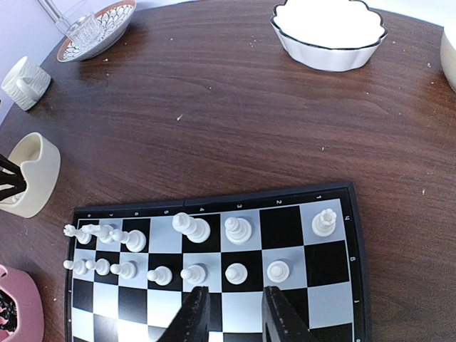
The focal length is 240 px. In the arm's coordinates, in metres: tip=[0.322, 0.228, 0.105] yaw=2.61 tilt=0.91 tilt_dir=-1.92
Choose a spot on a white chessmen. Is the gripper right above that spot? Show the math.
White chessmen: at (197, 229)
Where the gripper would land: (260, 292)
Offset right in the image ≈ -0.044 m
Offset up in the image ≈ 0.047 m
Image right, in the arm's axes = (cos(yaw), sin(yaw)) = (cos(2.61), sin(2.61)) = (-0.862, 0.507)
Image up, in the arm's axes = (-sin(yaw), cos(yaw)) = (-0.507, -0.862)
Move = offset right · image right + offset up · image up = -0.044 · (-0.862, 0.507) + 0.047 · (-0.507, -0.862) = (0.014, -0.063) m
Target = tip + move = (0.322, 0.228) + (0.014, -0.063) = (0.336, 0.165) m
Distance to move = √(0.014² + (-0.063)²) = 0.065 m
Lined up (within 0.02 m)? 0.065 ≥ 0.02, so no
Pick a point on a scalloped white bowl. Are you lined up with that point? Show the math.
Scalloped white bowl: at (330, 39)
Where the gripper would land: (260, 292)
Offset right in the image ≈ 0.114 m
Offset up in the image ≈ 0.278 m
Image right, in the arm's axes = (cos(yaw), sin(yaw)) = (cos(2.61), sin(2.61)) = (-0.862, 0.507)
Image up, in the arm's axes = (-sin(yaw), cos(yaw)) = (-0.507, -0.862)
Move = offset right · image right + offset up · image up = 0.114 · (-0.862, 0.507) + 0.278 · (-0.507, -0.862) = (-0.239, -0.182) m
Target = tip + move = (0.322, 0.228) + (-0.239, -0.182) = (0.083, 0.046) m
Distance to move = √((-0.239)² + (-0.182)²) = 0.300 m
Lined up (within 0.02 m)? 0.300 ≥ 0.02, so no
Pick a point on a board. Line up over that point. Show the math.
Board: at (111, 308)
Where the gripper would land: (260, 292)
Offset right in the image ≈ -0.132 m
Offset up in the image ≈ -0.023 m
Image right, in the arm's axes = (cos(yaw), sin(yaw)) = (cos(2.61), sin(2.61)) = (-0.862, 0.507)
Image up, in the arm's axes = (-sin(yaw), cos(yaw)) = (-0.507, -0.862)
Move = offset right · image right + offset up · image up = -0.132 · (-0.862, 0.507) + (-0.023) · (-0.507, -0.862) = (0.125, -0.047) m
Target = tip + move = (0.322, 0.228) + (0.125, -0.047) = (0.447, 0.181) m
Distance to move = √(0.125² + (-0.047)²) = 0.134 m
Already lined up (within 0.02 m)? 0.134 ≥ 0.02, so no
